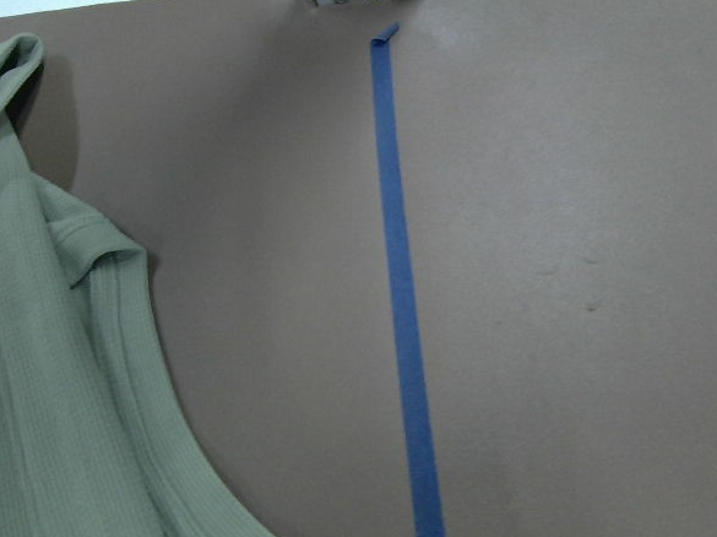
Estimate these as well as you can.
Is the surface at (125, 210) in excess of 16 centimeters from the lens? Yes
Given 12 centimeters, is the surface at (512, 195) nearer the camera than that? No
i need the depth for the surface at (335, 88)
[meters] 0.291 meters.
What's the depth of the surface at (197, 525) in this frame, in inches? Around 8.1 inches.
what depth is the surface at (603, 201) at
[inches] The camera is 9.8 inches from the surface at (603, 201).
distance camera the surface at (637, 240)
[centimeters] 24.0 centimeters or so.
